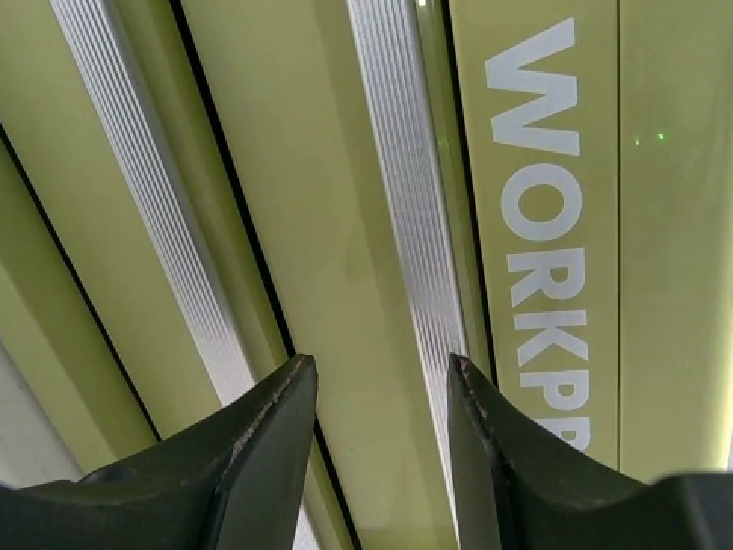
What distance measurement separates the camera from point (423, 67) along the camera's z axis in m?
0.12

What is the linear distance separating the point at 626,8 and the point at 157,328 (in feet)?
0.49

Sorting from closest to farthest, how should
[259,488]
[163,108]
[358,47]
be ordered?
[259,488]
[358,47]
[163,108]

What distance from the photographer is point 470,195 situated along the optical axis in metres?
0.13

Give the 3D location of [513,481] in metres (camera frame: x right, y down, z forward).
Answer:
(0.018, 0.026, 0.072)

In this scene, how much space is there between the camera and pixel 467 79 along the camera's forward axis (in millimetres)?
115

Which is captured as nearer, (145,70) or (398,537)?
(145,70)

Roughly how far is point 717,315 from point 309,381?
3.69 inches

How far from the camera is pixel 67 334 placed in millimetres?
182

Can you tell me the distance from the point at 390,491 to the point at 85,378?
105 millimetres

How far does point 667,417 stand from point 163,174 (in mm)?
137

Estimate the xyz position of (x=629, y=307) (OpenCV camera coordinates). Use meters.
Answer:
(0.060, 0.007, 0.131)

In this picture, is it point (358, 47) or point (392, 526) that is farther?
point (392, 526)

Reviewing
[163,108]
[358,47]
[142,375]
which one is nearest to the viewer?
[358,47]

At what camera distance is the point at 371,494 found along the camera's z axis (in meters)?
0.20

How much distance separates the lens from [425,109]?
0.12 meters

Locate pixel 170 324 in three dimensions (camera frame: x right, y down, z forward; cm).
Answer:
(-5.9, 1.5, 18.1)

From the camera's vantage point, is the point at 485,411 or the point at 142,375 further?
the point at 142,375

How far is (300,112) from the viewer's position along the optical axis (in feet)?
0.46

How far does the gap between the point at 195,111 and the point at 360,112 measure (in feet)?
0.13

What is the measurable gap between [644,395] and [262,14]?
0.412ft

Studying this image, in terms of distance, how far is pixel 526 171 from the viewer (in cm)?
12.1

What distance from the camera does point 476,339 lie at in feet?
0.49
